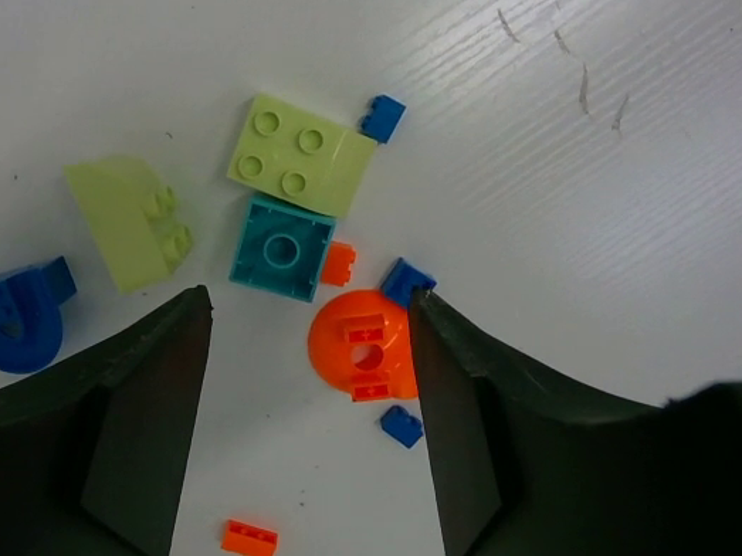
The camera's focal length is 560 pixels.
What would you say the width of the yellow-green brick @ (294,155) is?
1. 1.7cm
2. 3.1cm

2.

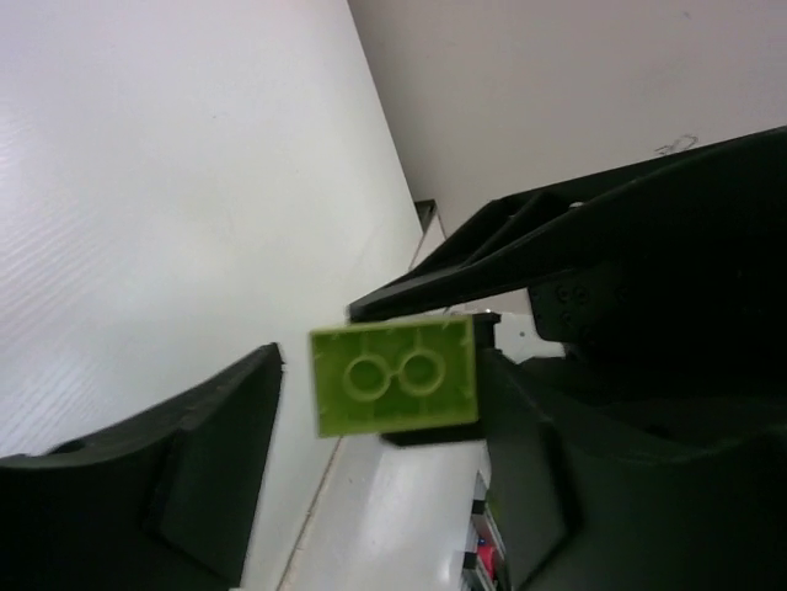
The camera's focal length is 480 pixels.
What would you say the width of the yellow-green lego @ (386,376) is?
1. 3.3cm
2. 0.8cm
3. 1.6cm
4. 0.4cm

1.

